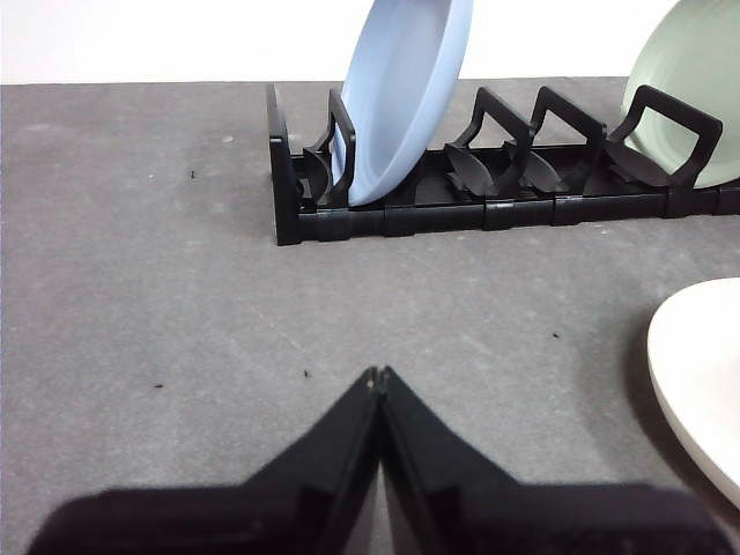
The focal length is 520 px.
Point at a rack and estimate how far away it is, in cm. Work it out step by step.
Position in the image: (517, 184)
Opposite edges: (500, 97), (509, 228)
Size in pixels = sqrt((509 - 500)**2 + (228 - 97)**2) = 131 px
Physical size ~ 10.6 cm
Distance = focal length * physical size / size in pixels = 520 * 10.6 / 131 = 42.1 cm
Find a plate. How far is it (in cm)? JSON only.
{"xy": [689, 58], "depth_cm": 48.4}
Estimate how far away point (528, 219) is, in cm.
41.3
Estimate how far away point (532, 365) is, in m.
0.290
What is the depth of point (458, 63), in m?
0.303
